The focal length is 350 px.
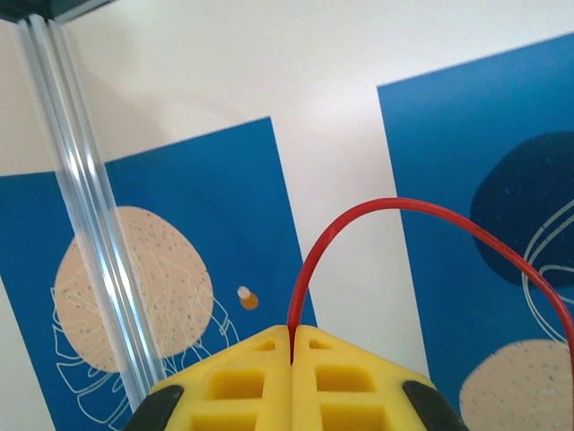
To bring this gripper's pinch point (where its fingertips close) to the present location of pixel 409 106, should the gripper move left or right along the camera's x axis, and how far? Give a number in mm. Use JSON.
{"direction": "right", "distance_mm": 126}

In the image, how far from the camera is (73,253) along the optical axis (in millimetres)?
459

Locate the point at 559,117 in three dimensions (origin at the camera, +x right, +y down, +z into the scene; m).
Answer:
(0.260, -0.093, 0.334)

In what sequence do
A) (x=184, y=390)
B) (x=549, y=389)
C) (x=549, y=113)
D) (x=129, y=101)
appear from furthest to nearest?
1. (x=129, y=101)
2. (x=549, y=389)
3. (x=549, y=113)
4. (x=184, y=390)

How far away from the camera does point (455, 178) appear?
0.37 m

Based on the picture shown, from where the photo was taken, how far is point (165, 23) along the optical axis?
424 mm

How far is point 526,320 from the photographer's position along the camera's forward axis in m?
0.38

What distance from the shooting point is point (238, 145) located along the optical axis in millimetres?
429

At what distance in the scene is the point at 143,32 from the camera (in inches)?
17.07

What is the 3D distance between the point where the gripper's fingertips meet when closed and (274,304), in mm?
373

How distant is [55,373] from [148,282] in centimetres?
14.9

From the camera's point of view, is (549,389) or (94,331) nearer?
(549,389)

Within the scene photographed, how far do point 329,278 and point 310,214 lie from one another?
8.2 centimetres

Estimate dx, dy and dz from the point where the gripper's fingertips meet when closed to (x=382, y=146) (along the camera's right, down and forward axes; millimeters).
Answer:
(102, -109, 290)

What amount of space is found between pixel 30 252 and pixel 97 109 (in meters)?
0.20

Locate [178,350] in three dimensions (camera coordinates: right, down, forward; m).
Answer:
(-0.161, 0.199, 0.515)

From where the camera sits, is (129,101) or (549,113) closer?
(549,113)

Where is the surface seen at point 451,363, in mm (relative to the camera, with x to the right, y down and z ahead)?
(191, 173, 408)

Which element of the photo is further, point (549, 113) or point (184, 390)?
point (549, 113)

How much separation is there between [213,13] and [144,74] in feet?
0.38

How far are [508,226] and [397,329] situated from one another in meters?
0.17

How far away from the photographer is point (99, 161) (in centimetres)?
48.3

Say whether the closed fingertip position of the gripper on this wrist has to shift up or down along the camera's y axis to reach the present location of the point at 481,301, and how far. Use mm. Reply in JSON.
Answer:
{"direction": "down", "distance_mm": 60}

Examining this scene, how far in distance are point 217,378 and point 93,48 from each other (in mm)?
520

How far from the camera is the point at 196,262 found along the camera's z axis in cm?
47.6

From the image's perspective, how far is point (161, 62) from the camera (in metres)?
0.43

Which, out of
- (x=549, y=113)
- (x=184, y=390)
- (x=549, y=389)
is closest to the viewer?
(x=184, y=390)
